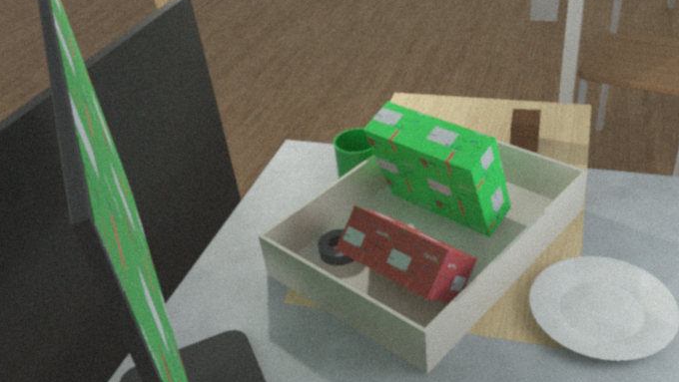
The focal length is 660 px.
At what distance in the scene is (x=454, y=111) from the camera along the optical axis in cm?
131.8

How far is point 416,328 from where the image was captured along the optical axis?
30.54 inches

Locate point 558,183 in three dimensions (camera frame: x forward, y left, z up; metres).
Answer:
(1.028, -0.344, 0.013)

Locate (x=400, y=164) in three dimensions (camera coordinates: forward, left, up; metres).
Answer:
(1.001, -0.094, 0.041)

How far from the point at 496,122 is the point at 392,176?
1.064 ft

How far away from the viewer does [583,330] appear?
83.1cm

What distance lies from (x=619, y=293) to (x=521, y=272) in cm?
13.1

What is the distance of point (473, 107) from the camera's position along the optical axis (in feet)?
4.339

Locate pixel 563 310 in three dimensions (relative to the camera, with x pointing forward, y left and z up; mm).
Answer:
(862, -296, -158)

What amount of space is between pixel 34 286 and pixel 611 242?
82.2 cm

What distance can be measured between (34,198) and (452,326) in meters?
0.579

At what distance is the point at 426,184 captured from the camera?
99.5cm

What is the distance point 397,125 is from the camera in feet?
3.200

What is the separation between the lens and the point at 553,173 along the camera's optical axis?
1.025m

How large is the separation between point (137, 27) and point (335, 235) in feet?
1.531

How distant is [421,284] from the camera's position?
2.726 feet

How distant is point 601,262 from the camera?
911 mm
